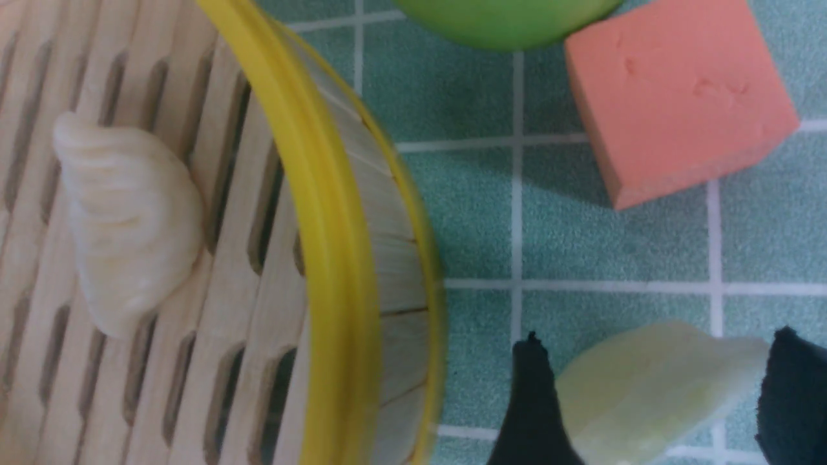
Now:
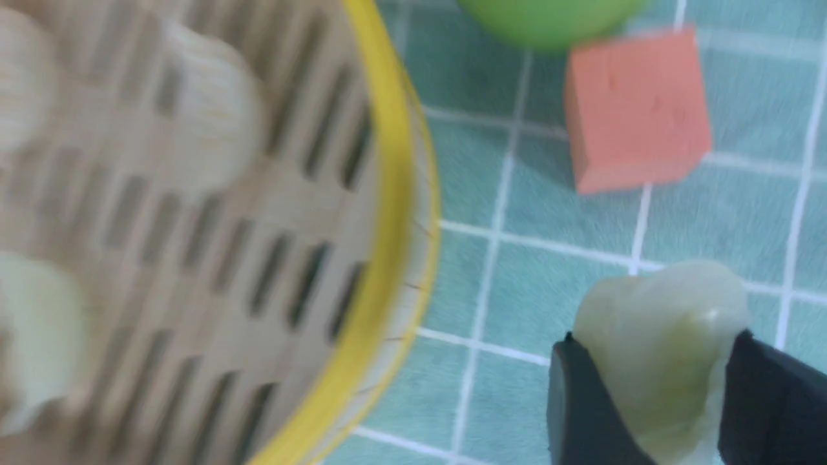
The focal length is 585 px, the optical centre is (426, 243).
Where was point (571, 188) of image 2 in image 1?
[607, 205]
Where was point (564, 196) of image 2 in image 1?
[599, 217]
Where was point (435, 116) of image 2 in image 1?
[415, 151]
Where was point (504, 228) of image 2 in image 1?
[526, 274]
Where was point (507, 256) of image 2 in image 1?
[536, 309]
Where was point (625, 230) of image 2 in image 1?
[693, 247]
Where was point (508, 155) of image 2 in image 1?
[514, 180]
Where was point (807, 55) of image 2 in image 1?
out of view
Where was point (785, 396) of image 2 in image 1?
on the gripper
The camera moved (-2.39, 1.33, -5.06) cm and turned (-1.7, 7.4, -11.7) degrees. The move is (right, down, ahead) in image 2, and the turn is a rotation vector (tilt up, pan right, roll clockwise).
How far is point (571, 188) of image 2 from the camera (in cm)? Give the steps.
Same point in image 1: (607, 205)
Lens distortion: small
Without the rotation = (607, 205) rotated by (1.7, -7.4, 11.7) degrees = (533, 218)
Disparity in x = 533 - 571 = -38 px
Pixels from centre = 533 - 426 = 107 px
Depth = (focal length * move right - pixels from centre * move ahead) / disparity = (585 * (-2.39) - 107 * (-5.06)) / (-38) = (-1398.15 - (-541.42)) / (-38) = -856.73 / (-38) = 22.5 cm
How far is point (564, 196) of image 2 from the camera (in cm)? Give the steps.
Same point in image 1: (599, 217)
Lens distortion: small
Without the rotation = (599, 217) rotated by (1.7, -7.4, 11.7) degrees = (523, 228)
Disparity in x = 523 - 564 = -41 px
Pixels from centre = 523 - 426 = 97 px
Depth = (focal length * move right - pixels from centre * move ahead) / disparity = (585 * (-2.39) - 97 * (-5.06)) / (-41) = (-1398.15 - (-490.82)) / (-41) = -907.33 / (-41) = 22.1 cm
